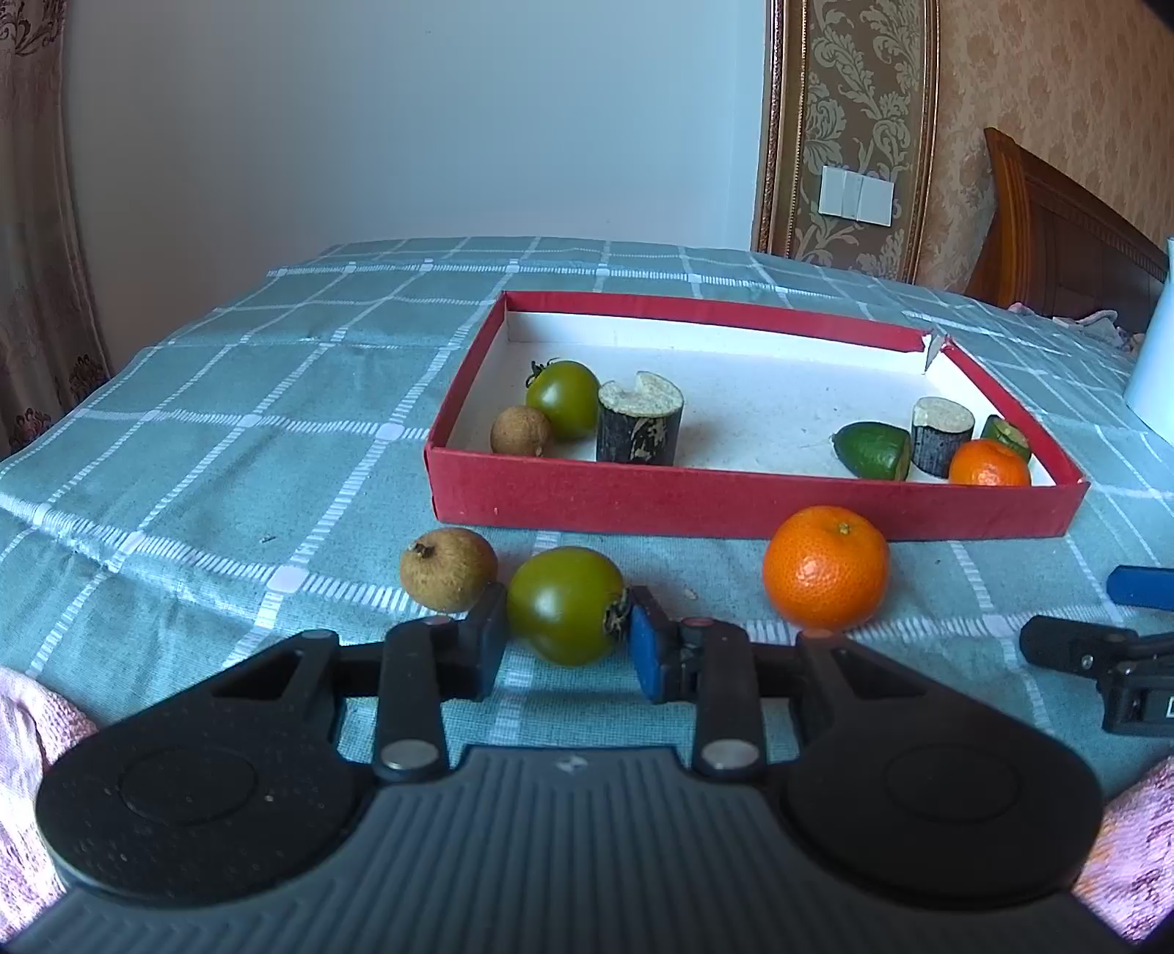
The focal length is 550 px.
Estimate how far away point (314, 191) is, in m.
0.726
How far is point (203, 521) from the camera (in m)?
0.195
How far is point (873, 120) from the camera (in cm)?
72.0
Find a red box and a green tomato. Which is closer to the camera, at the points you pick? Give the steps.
Red box: pixel (841, 365), depth ≈ 33.8 cm
Green tomato: pixel (560, 594), depth ≈ 13.3 cm
Depths: 13.3 < 33.8
Closer: green tomato
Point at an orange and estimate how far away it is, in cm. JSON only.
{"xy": [825, 564], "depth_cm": 14.9}
